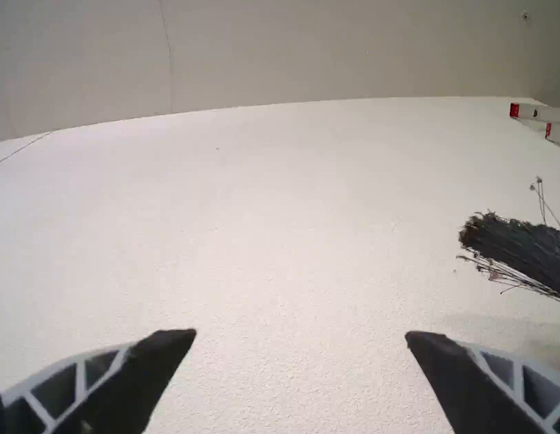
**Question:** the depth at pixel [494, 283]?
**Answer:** 0.57 m

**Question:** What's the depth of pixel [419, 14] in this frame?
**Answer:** 1.67 m

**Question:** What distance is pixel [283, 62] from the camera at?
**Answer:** 1.86 m

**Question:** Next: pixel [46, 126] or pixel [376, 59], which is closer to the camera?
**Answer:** pixel [376, 59]

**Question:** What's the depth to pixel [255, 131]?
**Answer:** 1.54 m

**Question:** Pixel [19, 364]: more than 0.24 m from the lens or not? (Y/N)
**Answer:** Y

